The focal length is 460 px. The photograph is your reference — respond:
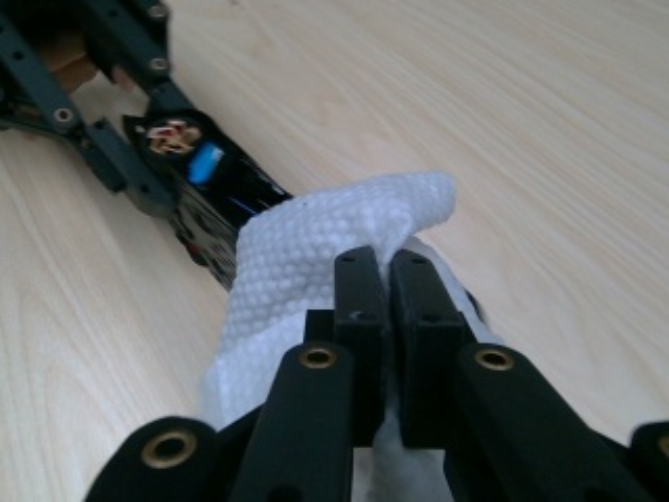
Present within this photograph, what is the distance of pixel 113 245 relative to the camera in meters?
0.205

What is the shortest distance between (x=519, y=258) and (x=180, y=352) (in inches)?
5.89

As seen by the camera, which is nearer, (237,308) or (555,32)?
(237,308)

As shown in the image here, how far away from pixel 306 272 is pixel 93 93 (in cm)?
23.6

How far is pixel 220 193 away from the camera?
5.77 inches

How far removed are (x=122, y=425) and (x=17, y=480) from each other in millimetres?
35

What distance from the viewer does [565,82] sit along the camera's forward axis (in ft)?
0.920

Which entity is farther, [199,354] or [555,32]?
[555,32]

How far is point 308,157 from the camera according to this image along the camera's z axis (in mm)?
239

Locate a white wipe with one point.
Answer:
(331, 260)

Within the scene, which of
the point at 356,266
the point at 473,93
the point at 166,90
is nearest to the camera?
the point at 356,266

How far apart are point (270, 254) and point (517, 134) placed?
0.649 ft

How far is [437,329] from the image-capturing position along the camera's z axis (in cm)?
7.2

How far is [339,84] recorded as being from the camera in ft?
0.905

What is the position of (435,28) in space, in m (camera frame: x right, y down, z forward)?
(0.071, -0.155, 0.315)

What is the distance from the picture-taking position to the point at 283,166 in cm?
23.5

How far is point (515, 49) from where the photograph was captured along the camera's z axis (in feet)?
0.989

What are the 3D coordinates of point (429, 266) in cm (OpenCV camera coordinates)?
(2.0, 0.3, 9.4)
